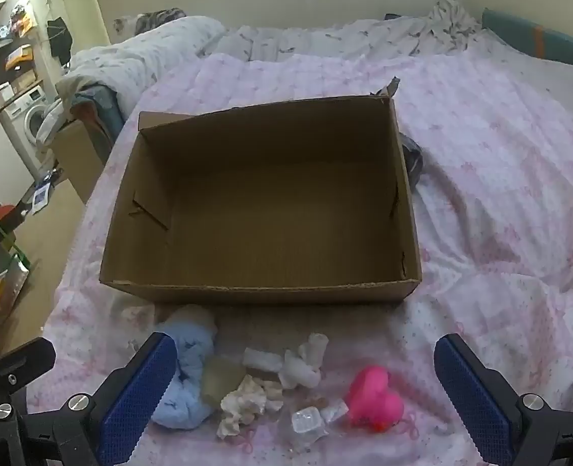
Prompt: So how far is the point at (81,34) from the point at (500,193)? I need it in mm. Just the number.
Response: 3939

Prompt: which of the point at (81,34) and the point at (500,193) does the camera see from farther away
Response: point at (81,34)

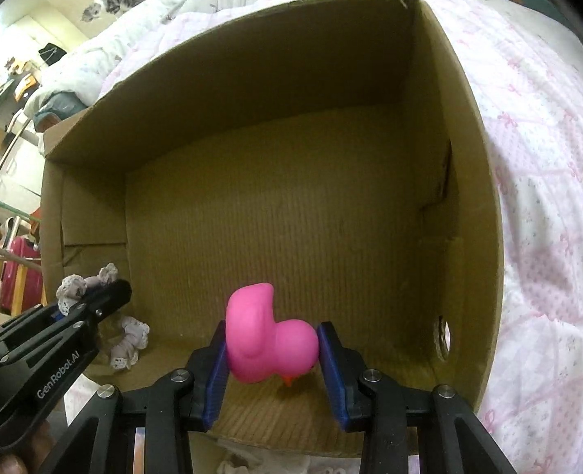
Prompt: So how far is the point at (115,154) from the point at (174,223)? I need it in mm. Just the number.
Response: 89

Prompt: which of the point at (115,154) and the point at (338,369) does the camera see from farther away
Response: point at (115,154)

